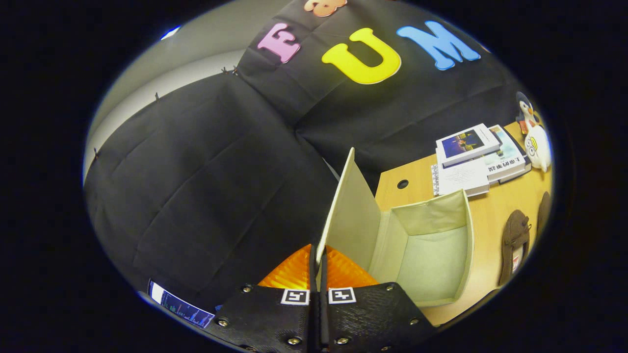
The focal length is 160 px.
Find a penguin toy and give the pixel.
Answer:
(532, 132)

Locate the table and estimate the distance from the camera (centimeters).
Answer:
(417,179), 60.2 centimeters

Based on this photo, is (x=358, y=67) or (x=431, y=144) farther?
(x=431, y=144)

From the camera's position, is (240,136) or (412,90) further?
(240,136)

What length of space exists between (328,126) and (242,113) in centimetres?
49.4

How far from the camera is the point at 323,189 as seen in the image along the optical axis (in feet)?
3.107

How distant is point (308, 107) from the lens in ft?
2.696

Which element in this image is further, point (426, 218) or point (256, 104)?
point (256, 104)

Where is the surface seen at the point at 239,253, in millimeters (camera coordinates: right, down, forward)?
(-330, 339, 557)

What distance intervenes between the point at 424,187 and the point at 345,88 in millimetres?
635

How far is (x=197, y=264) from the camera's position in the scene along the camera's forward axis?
0.413m

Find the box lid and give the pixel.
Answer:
(349,211)

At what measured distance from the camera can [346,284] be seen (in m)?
0.079

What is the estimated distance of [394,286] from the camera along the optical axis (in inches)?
2.49

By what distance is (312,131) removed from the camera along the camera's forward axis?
3.081 ft

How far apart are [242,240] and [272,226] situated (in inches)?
6.44

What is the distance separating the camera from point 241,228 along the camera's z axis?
0.601 meters

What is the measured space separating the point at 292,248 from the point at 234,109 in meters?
0.890

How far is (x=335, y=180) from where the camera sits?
103.2 cm

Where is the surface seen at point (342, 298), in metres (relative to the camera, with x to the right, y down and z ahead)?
(0.012, 0.067, 0.060)
